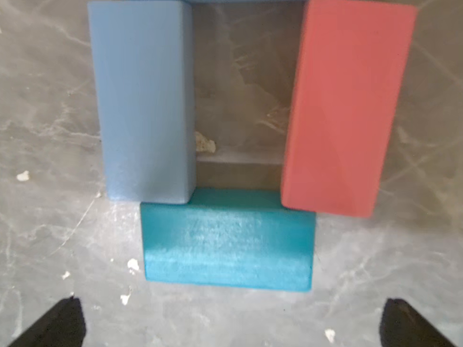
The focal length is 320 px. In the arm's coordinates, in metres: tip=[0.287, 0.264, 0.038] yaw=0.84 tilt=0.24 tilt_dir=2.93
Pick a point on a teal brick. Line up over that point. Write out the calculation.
Teal brick: at (227, 244)
Spot straight below the gripper: (232, 275)
Gap right in the image ≈ -0.002 m
Gap up in the image ≈ 0.011 m
Image right, in the arm's axes = (cos(yaw), sin(yaw)) = (cos(0.84), sin(0.84)) = (0.667, 0.745)
Image up, in the arm's axes = (-sin(yaw), cos(yaw)) = (-0.745, 0.667)
Move = gap right × image right + gap up × image up = -0.002 × (0.667, 0.745) + 0.011 × (-0.745, 0.667) = (-0.010, 0.006) m
Target = tip + move = (0.287, 0.264) + (-0.010, 0.006) = (0.277, 0.270) m
Distance to move = √((-0.010)² + 0.006²) = 0.012 m
Lined up before moving (within 0.02 m)? 0.012 < 0.02, so yes
